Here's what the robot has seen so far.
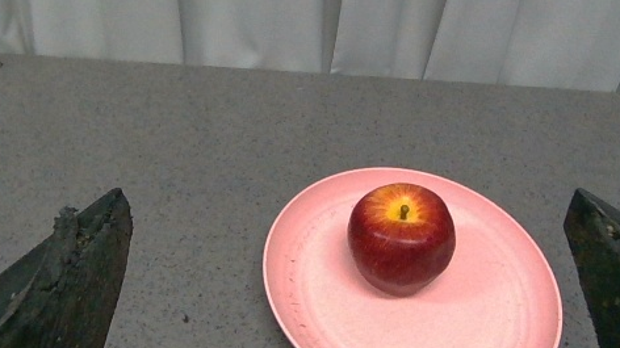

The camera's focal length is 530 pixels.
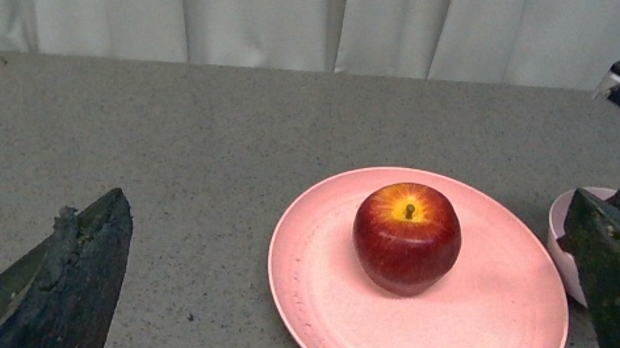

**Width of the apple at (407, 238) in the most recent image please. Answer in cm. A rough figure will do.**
~8 centimeters.

